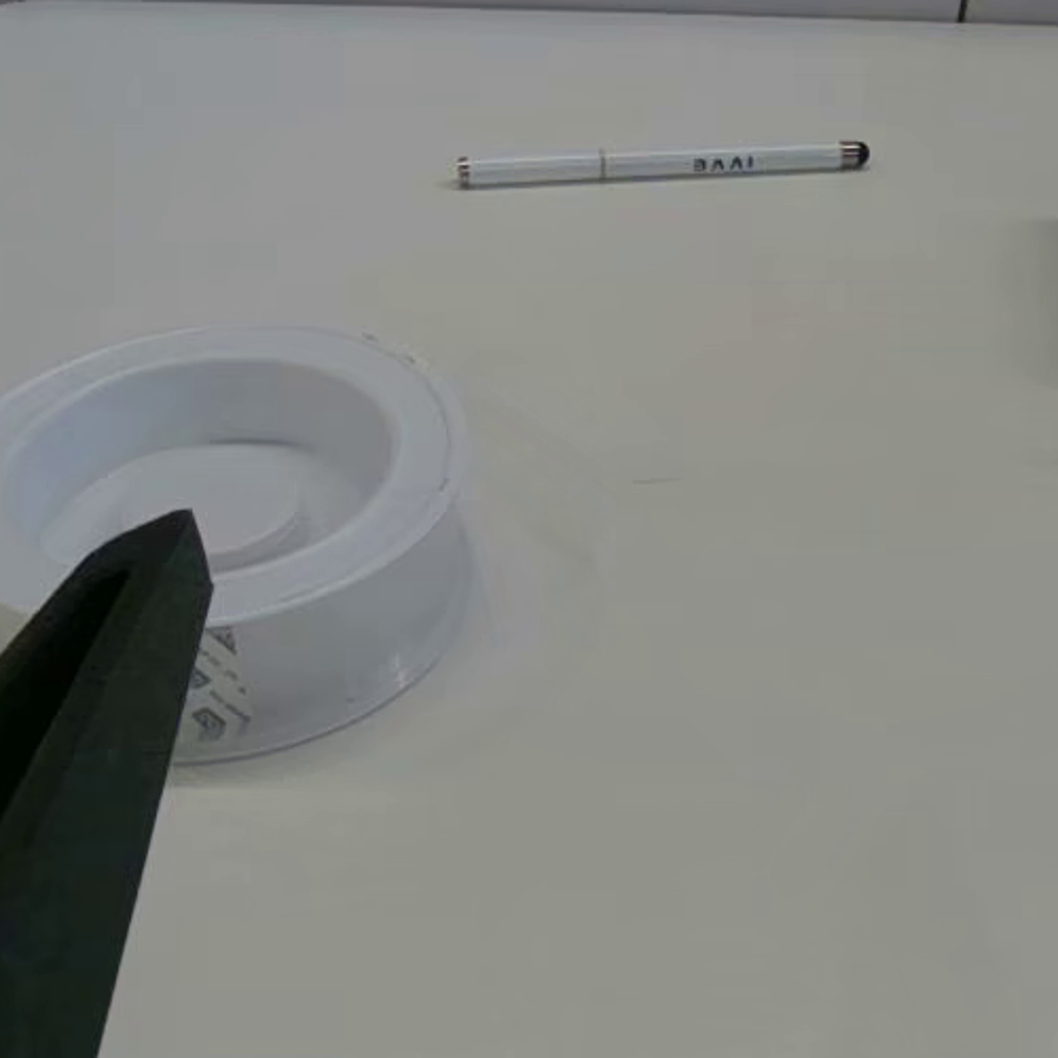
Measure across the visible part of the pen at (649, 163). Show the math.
Actual span ≈ 14.0 cm
Edge pixels: (455, 173), (868, 153)
Span in pixels = √((868 - 455)² + (173 - 153)²) = 413 px
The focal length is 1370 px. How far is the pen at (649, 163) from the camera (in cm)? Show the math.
Depth = focal length × actual span / span in pixels = 1370 × 14.0 / 413 = 46.4 cm
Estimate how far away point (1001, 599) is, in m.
0.30
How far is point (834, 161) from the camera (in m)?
0.47
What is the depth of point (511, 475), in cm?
32.7
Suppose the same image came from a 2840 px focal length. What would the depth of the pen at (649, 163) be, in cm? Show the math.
Depth = focal length × actual span / span in pixels = 2840 × 14.0 / 413 = 96.3 cm
